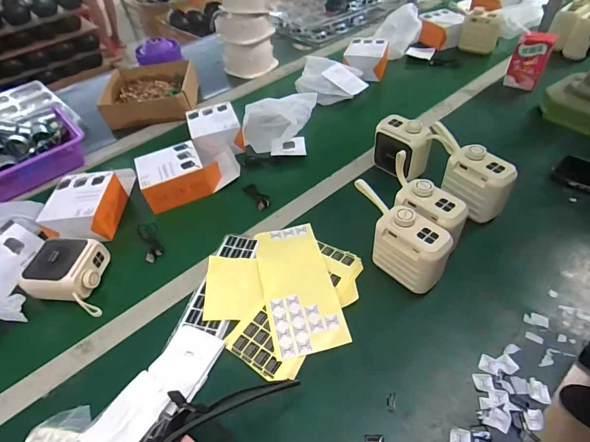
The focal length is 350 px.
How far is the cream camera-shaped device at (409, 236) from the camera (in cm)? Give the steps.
Endpoints: (354, 185), (452, 246)
True span ~ 15.3 cm
Span in pixels = sqrt((452 - 354)**2 + (246 - 185)**2) = 115 px
Distance from the camera = focal length * true span / span in pixels = 350 * 15.3 / 115 = 46.6 cm
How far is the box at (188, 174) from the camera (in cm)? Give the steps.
Endpoints: (140, 189), (234, 155)
True span ~ 18.9 cm
Span in pixels = sqrt((234 - 140)**2 + (189 - 155)**2) = 100 px
Distance from the camera = focal length * true span / span in pixels = 350 * 18.9 / 100 = 66.1 cm
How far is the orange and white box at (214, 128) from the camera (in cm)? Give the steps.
Endpoints: (187, 126), (241, 126)
True span ~ 11.3 cm
Span in pixels = 241 - 187 = 54 px
Distance from the camera = focal length * true span / span in pixels = 350 * 11.3 / 54 = 73.2 cm
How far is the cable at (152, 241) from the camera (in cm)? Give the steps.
Endpoints: (142, 224), (153, 262)
True span ~ 6.6 cm
Span in pixels = sqrt((153 - 142)**2 + (262 - 224)**2) = 40 px
Distance from the camera = focal length * true span / span in pixels = 350 * 6.6 / 40 = 57.8 cm
